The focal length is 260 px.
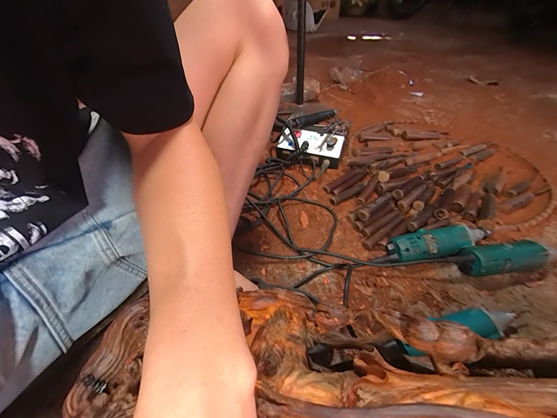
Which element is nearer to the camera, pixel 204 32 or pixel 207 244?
pixel 207 244

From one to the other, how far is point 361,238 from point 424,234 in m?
0.116

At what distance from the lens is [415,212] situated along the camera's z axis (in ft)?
1.900

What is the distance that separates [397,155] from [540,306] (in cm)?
45.6

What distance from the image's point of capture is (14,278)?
0.228m

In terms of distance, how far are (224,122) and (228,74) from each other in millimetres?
58

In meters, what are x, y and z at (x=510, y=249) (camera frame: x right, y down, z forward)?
(0.402, 0.070, 0.447)

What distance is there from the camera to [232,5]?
0.993 feet

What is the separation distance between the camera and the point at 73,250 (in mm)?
266

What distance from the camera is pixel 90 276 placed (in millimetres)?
283

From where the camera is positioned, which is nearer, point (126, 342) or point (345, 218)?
point (126, 342)

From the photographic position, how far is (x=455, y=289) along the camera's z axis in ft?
1.482

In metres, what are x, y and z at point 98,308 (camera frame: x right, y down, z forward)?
(-0.215, 0.119, 0.309)

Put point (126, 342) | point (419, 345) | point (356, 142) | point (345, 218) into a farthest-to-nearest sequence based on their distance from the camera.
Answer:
point (356, 142), point (345, 218), point (126, 342), point (419, 345)

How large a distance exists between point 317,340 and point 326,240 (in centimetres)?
26.5

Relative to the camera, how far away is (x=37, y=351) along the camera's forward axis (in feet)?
0.870

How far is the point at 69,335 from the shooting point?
0.287 m

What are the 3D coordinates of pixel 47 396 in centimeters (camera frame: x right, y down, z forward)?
(-30.4, 24.7, 34.0)

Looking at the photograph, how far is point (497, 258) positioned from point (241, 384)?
501 millimetres

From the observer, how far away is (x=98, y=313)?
309mm

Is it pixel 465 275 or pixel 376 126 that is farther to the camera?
pixel 376 126

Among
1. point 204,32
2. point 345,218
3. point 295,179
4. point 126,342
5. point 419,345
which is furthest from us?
point 295,179

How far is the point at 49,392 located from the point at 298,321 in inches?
14.07
